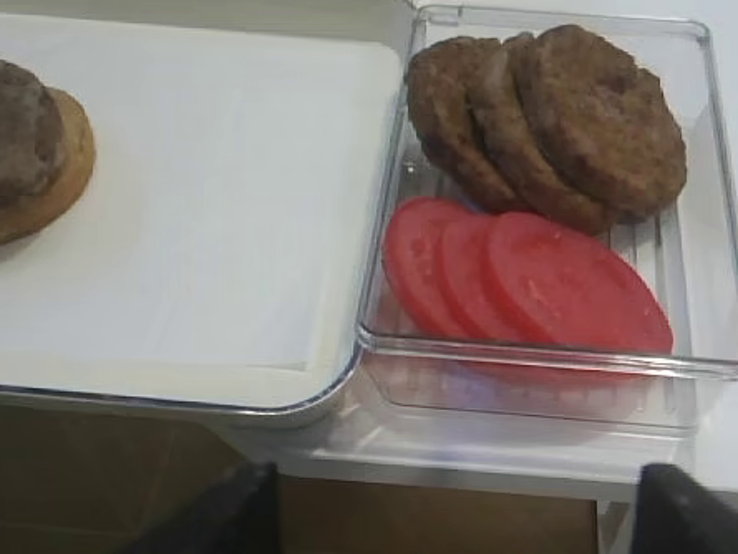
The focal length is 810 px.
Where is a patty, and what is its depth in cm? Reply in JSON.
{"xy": [602, 123], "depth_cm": 33.1}
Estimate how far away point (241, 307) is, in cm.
32.9
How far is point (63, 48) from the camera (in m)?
0.418
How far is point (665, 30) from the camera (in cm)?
36.7
